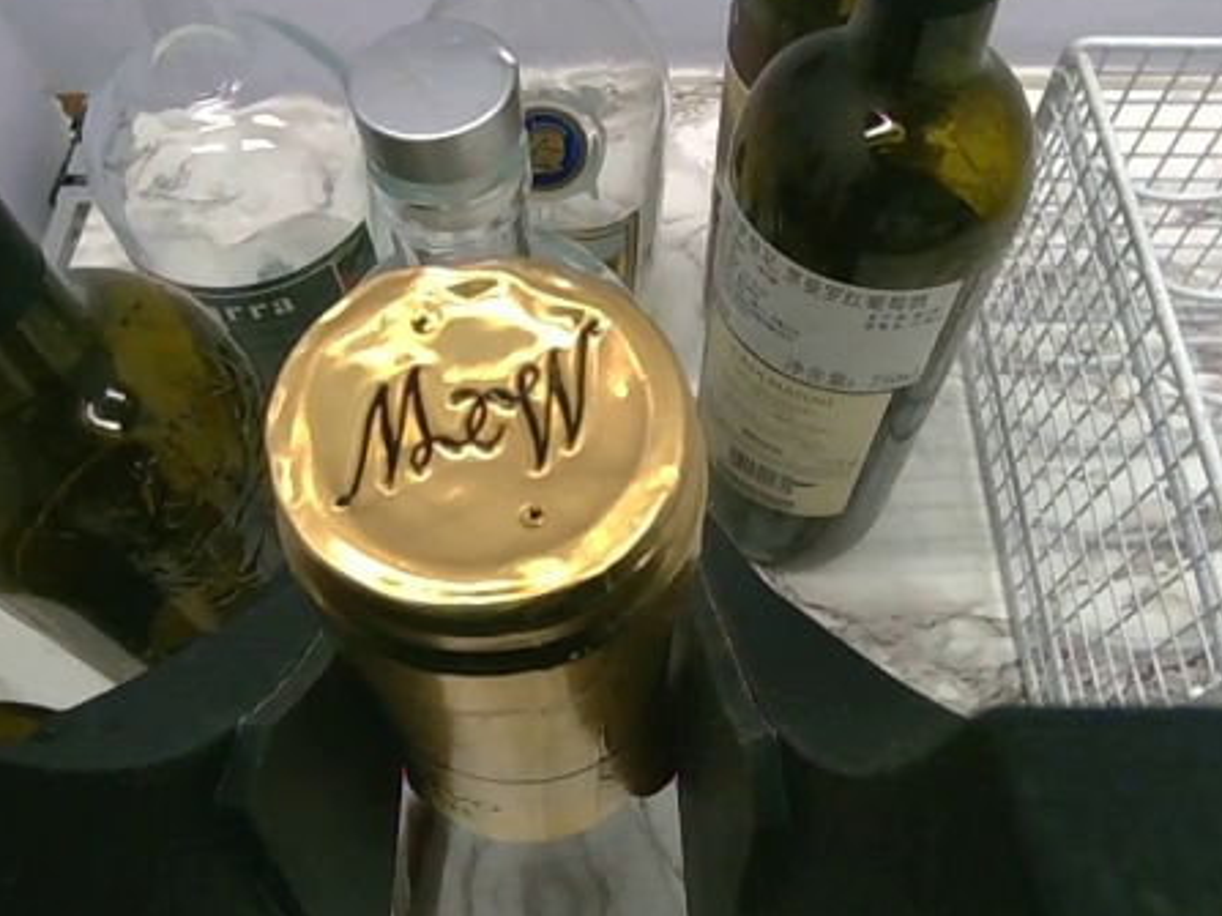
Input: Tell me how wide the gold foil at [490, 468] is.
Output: 3.2 centimeters.
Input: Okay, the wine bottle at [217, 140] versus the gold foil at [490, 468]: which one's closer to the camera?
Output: The gold foil.
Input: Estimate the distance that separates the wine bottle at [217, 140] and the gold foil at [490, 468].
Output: 27.3 centimeters.
